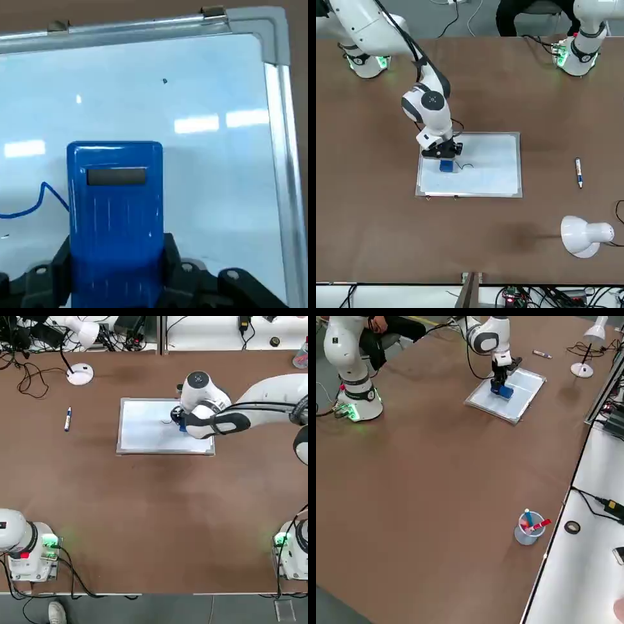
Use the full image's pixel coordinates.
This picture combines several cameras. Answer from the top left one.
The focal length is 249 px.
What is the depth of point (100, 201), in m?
0.123
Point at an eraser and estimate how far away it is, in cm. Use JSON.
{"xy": [115, 211], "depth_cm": 12.4}
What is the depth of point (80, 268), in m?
0.124
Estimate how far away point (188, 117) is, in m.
0.192
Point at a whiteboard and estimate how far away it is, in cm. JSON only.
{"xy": [211, 192], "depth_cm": 19.0}
